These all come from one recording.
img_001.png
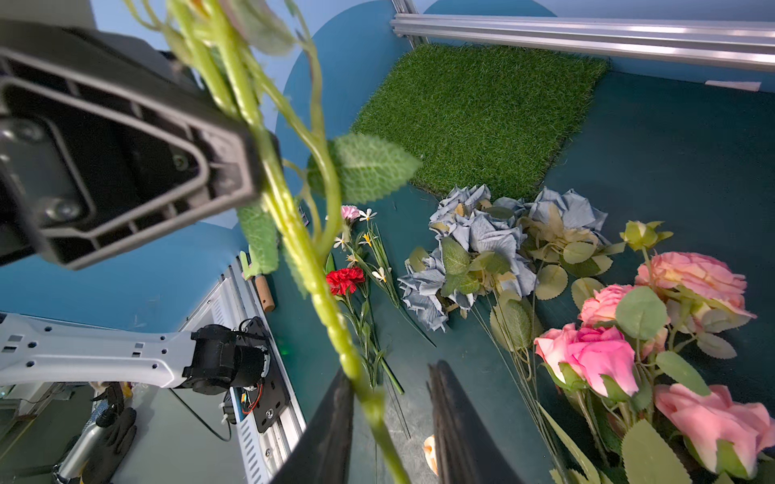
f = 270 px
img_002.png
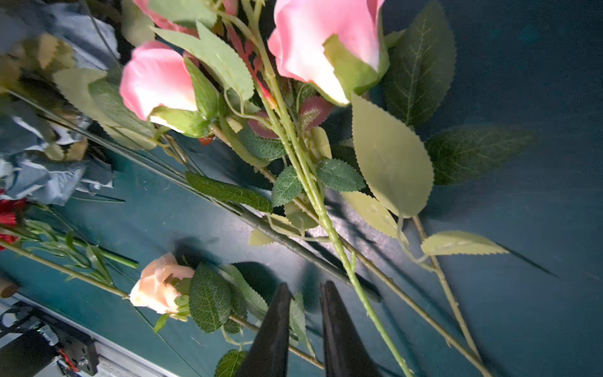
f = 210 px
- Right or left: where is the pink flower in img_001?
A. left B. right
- B
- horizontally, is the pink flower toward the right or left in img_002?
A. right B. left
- B
